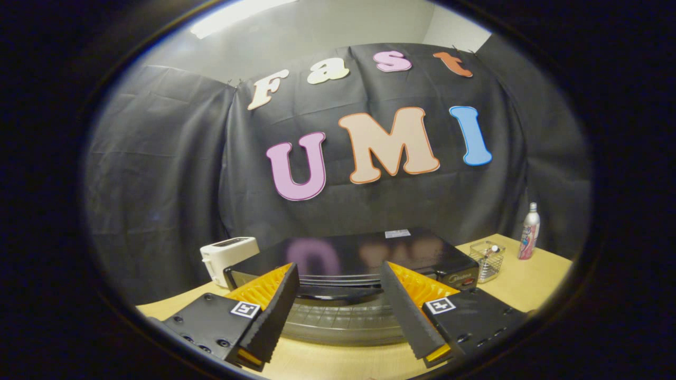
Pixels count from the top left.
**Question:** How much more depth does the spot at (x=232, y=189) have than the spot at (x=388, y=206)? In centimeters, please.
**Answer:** 12.2

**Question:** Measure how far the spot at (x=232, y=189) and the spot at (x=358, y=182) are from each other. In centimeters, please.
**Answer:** 62.9

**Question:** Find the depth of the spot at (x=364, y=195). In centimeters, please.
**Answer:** 65.3

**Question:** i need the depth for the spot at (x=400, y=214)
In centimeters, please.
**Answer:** 63.0

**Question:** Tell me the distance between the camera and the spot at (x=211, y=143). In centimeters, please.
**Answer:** 71.6

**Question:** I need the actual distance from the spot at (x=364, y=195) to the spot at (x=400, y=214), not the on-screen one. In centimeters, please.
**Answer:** 16.4

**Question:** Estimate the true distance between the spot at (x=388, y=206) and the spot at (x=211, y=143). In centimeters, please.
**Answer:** 98.3

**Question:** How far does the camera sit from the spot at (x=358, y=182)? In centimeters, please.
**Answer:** 65.3

